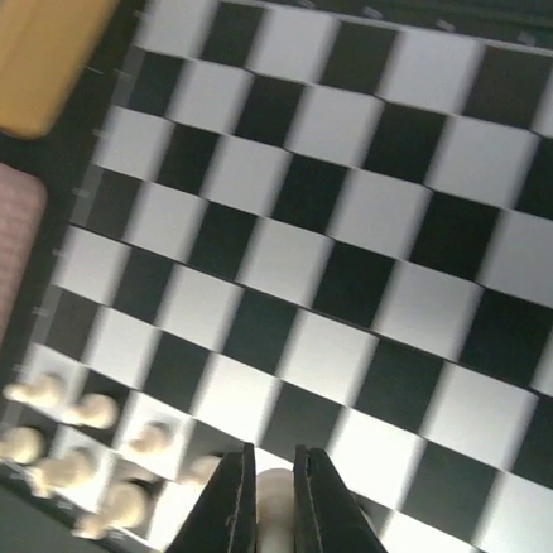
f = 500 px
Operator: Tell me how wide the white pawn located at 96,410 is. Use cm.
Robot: 2.0 centimeters.
